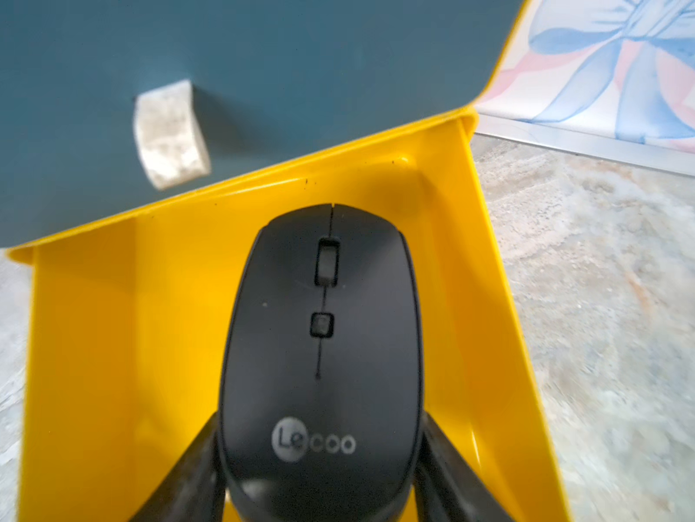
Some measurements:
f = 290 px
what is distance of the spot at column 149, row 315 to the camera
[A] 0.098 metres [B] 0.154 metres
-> B
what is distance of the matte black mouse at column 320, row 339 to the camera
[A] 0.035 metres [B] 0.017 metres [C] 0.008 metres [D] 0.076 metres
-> D
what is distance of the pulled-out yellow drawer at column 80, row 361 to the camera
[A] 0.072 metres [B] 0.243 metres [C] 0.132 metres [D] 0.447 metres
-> C
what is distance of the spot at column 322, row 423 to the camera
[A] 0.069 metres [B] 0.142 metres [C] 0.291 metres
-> A
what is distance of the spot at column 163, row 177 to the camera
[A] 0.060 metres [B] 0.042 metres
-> A
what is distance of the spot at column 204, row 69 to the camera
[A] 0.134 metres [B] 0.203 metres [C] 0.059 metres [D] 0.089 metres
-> C
